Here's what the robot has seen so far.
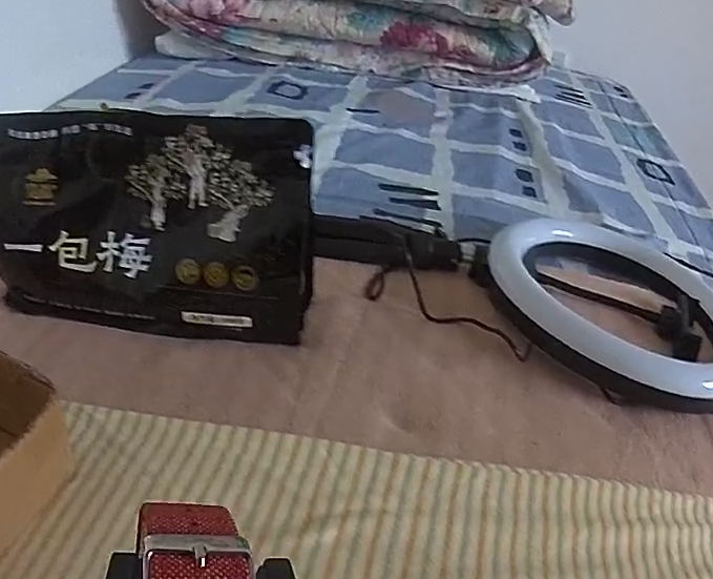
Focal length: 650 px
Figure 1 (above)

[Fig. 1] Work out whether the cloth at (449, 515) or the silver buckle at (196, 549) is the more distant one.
the cloth
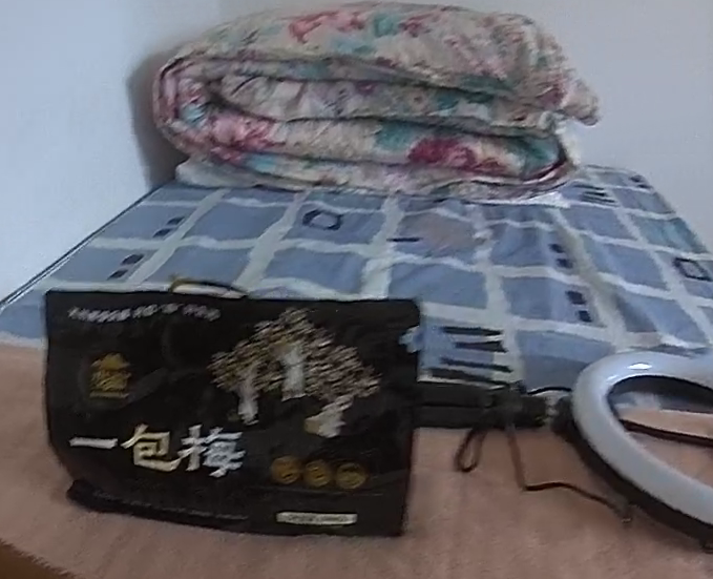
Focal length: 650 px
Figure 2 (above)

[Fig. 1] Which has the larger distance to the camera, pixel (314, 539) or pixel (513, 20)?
pixel (513, 20)
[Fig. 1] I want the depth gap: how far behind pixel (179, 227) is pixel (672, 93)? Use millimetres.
approximately 1033 mm
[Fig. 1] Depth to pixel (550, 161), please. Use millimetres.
approximately 866 mm
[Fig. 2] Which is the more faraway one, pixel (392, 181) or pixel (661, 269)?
pixel (392, 181)
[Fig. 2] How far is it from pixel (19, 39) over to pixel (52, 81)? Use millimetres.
approximately 92 mm
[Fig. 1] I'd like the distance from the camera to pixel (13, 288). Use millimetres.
approximately 442 mm
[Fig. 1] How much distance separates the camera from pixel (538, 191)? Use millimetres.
approximately 773 mm
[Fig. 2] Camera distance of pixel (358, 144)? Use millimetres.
approximately 1085 mm
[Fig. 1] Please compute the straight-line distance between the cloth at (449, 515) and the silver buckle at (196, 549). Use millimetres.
approximately 257 mm
